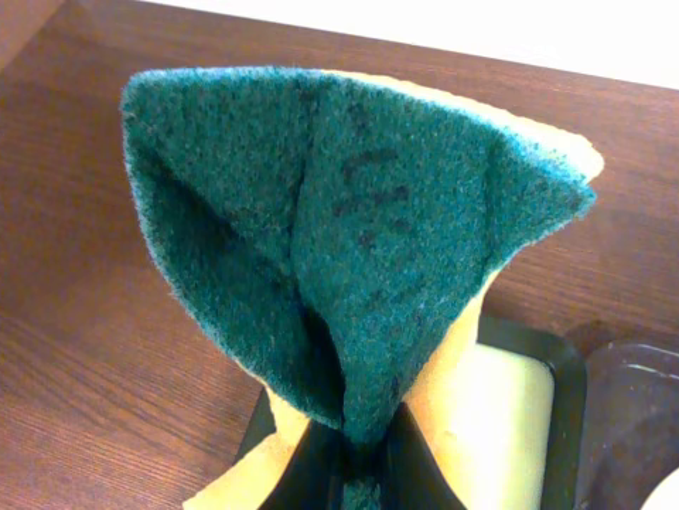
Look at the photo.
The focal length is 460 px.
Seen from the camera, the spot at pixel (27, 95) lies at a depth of 50.0 centimetres.
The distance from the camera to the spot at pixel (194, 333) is 35.5 centimetres.
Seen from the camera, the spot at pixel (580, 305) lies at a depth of 32.9 centimetres.
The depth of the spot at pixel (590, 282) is 33.6 centimetres.
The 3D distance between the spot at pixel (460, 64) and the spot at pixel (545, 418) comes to 34.1 centimetres.
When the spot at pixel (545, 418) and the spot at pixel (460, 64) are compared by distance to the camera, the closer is the spot at pixel (545, 418).
